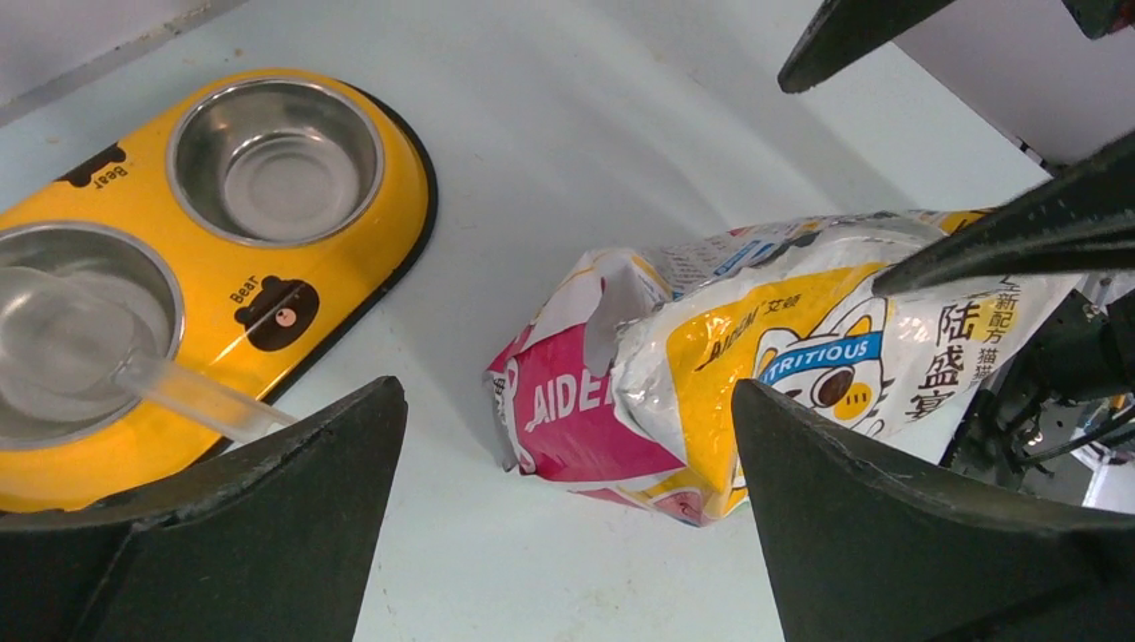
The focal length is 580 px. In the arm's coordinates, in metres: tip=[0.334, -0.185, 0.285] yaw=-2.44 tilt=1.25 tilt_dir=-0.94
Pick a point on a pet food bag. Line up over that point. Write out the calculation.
Pet food bag: pixel (668, 321)
Where the gripper would land: (488, 482)
Error right in the picture ≈ 0.043 m
Error up in the picture ≈ 0.034 m
Picture right, in the arm's axes = (cos(yaw), sin(yaw)) = (cos(-2.44), sin(-2.44)) = (-0.764, -0.645)
Picture up, in the arm's axes = (-sin(yaw), cos(yaw)) = (0.645, -0.764)
Move = error right × picture right + error up × picture up = 0.043 × (-0.764, -0.645) + 0.034 × (0.645, -0.764) = (-0.011, -0.054) m
Goal = tip + move = (0.334, -0.185) + (-0.011, -0.054) = (0.323, -0.239) m
Length of the move = √((-0.011)² + (-0.054)²) = 0.055 m
Lined up to begin with (within 0.02 m)? 0.055 ≥ 0.02, so no
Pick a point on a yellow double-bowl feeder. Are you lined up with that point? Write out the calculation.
Yellow double-bowl feeder: pixel (242, 221)
Where the gripper would land: (488, 482)
Error right in the picture ≈ -0.188 m
Error up in the picture ≈ 0.180 m
Picture right, in the arm's axes = (cos(yaw), sin(yaw)) = (cos(-2.44), sin(-2.44)) = (-0.764, -0.645)
Picture up, in the arm's axes = (-sin(yaw), cos(yaw)) = (0.645, -0.764)
Move = error right × picture right + error up × picture up = -0.188 × (-0.764, -0.645) + 0.180 × (0.645, -0.764) = (0.260, -0.016) m
Goal = tip + move = (0.334, -0.185) + (0.260, -0.016) = (0.594, -0.201) m
Length of the move = √(0.260² + (-0.016)²) = 0.260 m
Lined up (within 0.02 m)? 0.260 ≥ 0.02, so no
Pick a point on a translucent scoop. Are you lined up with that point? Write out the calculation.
Translucent scoop: pixel (76, 341)
Where the gripper would land: (488, 482)
Error right in the picture ≈ -0.264 m
Error up in the picture ≈ 0.079 m
Picture right, in the arm's axes = (cos(yaw), sin(yaw)) = (cos(-2.44), sin(-2.44)) = (-0.764, -0.645)
Picture up, in the arm's axes = (-sin(yaw), cos(yaw)) = (0.645, -0.764)
Move = error right × picture right + error up × picture up = -0.264 × (-0.764, -0.645) + 0.079 × (0.645, -0.764) = (0.253, 0.110) m
Goal = tip + move = (0.334, -0.185) + (0.253, 0.110) = (0.587, -0.075) m
Length of the move = √(0.253² + 0.110²) = 0.276 m
Lined up (within 0.02 m)? 0.276 ≥ 0.02, so no
